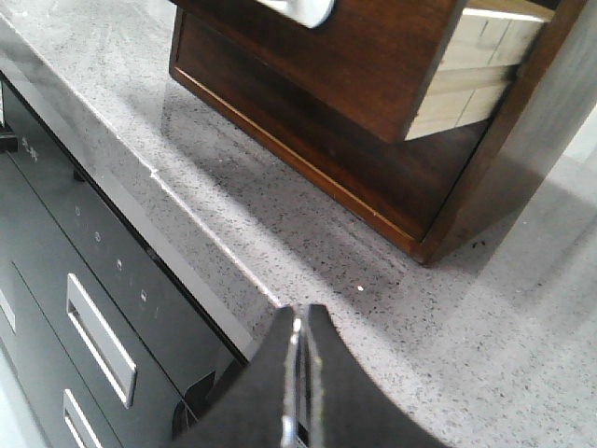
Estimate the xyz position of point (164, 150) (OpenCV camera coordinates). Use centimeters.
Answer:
(-11.4, -5.3, 37.9)

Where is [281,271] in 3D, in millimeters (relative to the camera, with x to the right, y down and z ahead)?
(-14, 37, 296)

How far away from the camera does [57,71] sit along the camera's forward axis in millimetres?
440

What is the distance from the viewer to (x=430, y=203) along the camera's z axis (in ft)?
1.071

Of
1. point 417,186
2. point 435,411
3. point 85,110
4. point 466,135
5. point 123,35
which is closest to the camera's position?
point 435,411

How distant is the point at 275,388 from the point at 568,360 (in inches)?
11.80

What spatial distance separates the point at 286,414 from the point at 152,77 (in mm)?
485

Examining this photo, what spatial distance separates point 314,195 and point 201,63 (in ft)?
0.670

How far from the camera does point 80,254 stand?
0.532m

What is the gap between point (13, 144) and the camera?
0.609 meters

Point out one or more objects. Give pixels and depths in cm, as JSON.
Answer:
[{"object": "drawer", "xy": [363, 64], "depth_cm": 21.8}]

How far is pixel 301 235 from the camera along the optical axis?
0.332 m

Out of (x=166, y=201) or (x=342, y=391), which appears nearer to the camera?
(x=342, y=391)

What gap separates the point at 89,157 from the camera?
1.396ft

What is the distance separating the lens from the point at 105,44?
0.533 meters

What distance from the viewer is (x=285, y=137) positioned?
41.3cm

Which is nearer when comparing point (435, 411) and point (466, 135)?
point (435, 411)

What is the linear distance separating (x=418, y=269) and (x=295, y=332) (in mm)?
258
